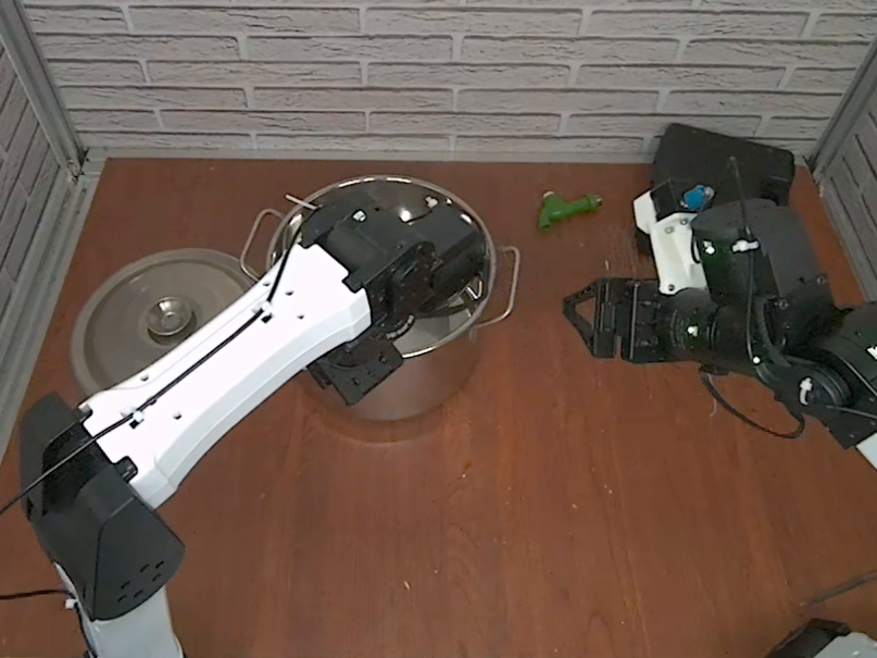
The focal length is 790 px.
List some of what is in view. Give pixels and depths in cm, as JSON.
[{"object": "green plastic tap", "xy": [553, 208], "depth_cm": 115.5}]
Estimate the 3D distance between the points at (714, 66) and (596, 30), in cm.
19.3
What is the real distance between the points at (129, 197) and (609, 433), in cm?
76.5
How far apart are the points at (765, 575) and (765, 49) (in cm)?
69.7
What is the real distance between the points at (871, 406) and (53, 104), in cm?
110.4
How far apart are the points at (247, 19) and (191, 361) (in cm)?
72.2
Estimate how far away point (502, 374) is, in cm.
99.9
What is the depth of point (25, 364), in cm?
102.0
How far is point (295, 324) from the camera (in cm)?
49.0
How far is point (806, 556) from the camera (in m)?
0.860
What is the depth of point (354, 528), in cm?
87.6
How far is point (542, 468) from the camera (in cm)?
91.9
